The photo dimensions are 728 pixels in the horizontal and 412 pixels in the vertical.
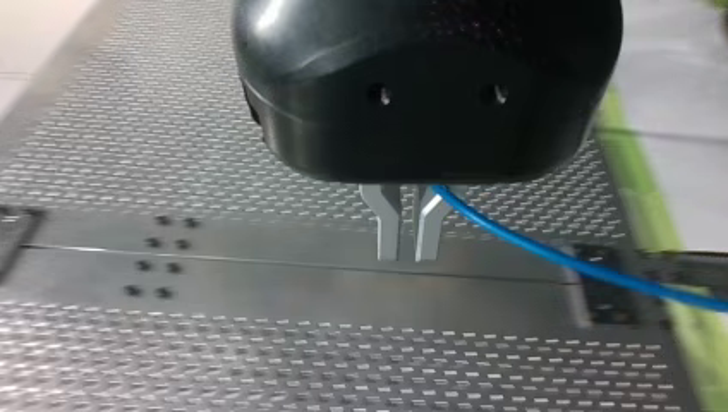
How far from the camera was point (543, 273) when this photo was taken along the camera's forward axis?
0.55 metres

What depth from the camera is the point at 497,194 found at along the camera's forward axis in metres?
0.63

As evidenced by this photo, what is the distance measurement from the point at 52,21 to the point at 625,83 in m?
0.90

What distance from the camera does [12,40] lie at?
0.78 meters

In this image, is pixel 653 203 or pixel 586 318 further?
pixel 653 203

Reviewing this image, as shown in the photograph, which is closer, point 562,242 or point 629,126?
point 562,242

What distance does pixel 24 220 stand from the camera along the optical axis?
0.55 meters

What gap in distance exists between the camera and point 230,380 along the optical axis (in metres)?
0.46

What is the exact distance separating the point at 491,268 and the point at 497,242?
38 mm

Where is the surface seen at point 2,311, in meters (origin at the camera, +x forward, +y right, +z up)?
(0.486, -0.342, -0.083)

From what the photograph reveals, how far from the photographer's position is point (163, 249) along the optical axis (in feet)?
1.78

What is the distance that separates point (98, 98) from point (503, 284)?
1.885 feet

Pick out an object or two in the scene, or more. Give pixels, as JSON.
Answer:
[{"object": "thin blue cable", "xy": [550, 258]}]

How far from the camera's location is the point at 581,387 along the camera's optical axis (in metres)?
0.47

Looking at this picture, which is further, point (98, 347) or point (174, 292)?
point (174, 292)

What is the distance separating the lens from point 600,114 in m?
0.74

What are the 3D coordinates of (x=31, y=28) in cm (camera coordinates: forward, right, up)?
(80.7, -52.3, 30.0)

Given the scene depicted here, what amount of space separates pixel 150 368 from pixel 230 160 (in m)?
0.27
